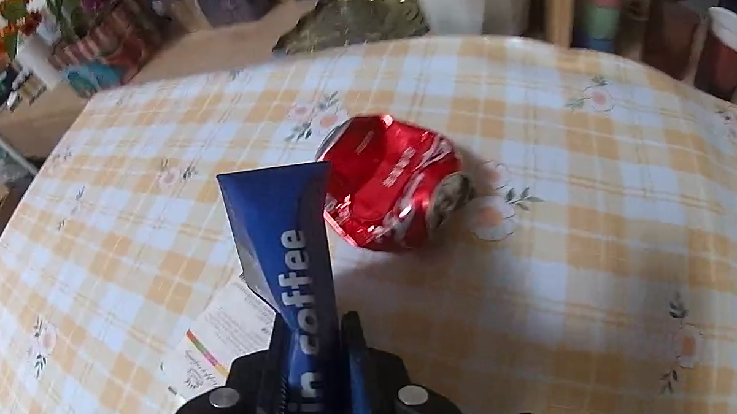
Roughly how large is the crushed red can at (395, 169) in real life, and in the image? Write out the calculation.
True size: about 9.8 cm
Edge pixels: (338, 235), (430, 130)
Size in pixels = sqrt((430 - 338)^2 + (235 - 130)^2) = 140 px
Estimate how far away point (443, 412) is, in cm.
7.3
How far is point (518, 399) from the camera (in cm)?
18.1
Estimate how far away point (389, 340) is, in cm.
22.7
